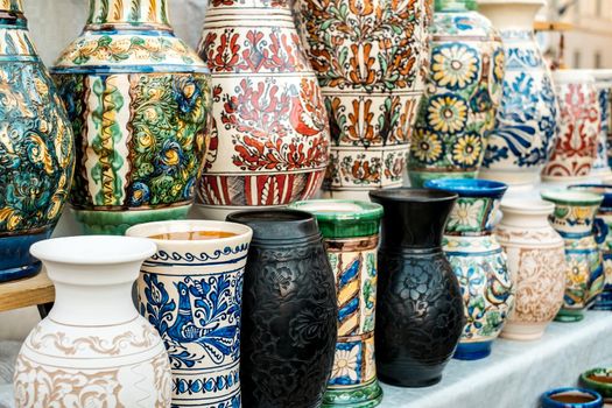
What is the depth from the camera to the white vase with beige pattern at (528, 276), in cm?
194.2
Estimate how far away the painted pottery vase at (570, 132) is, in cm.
242.4
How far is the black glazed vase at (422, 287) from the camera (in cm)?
168.6
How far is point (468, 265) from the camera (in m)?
1.832
